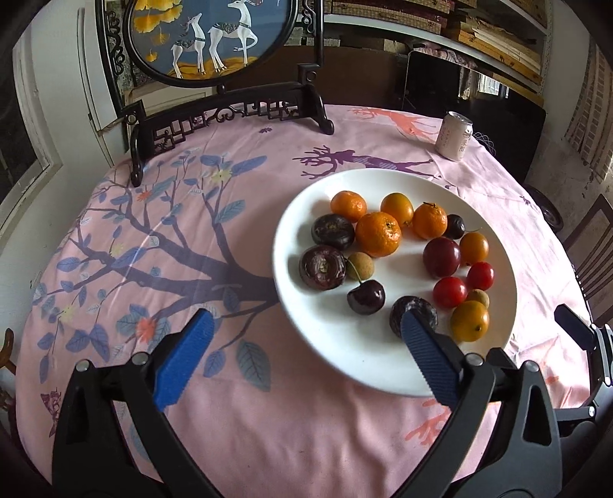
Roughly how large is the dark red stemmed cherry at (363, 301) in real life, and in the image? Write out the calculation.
Physical span ≈ 3.0 cm
Edges: (355, 312), (379, 283)
Span in the image = √((379 − 355)² + (312 − 283)²) = 38 px
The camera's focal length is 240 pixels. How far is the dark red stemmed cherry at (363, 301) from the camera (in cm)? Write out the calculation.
Distance from the camera = focal length × physical span ÷ span in the image = 240 × 3.0 ÷ 38 = 18.9 cm
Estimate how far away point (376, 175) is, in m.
0.275
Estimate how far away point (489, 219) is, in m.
0.273
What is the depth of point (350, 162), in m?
0.337
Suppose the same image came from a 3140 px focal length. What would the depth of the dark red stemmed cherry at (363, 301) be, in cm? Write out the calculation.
Distance from the camera = focal length × physical span ÷ span in the image = 3140 × 3.0 ÷ 38 = 247.9 cm
